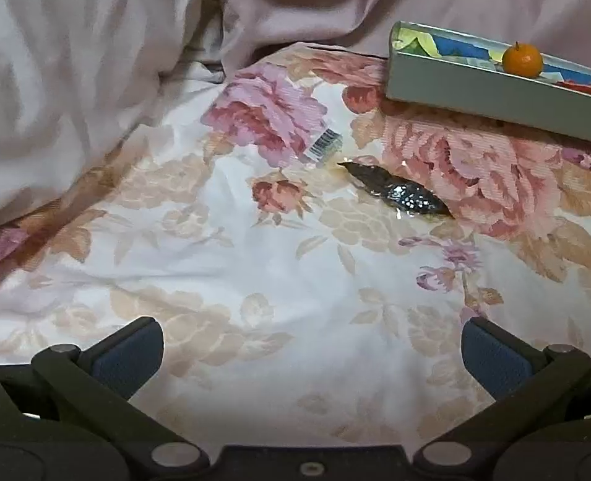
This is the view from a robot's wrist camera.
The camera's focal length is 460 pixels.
depth order the floral bedsheet near column 245, row 278 vs the small orange fruit near column 523, row 59 - farther	The small orange fruit.
distance the spot at column 541, row 304 to the spot at column 17, row 287	307 millimetres.
the barcode label near column 325, row 144/the shallow grey box near column 554, row 105 closer to camera	The shallow grey box.
closest to lens, the spot at column 574, row 124 or the spot at column 382, row 59	The spot at column 574, row 124.
the dark foil packet near column 396, row 191 camera distance	328 millimetres.
the spot at column 541, row 304 range from camera	253 millimetres.
camera range to the spot at column 17, row 287	225 millimetres.
the spot at column 506, row 124 distance from lens	324 millimetres.
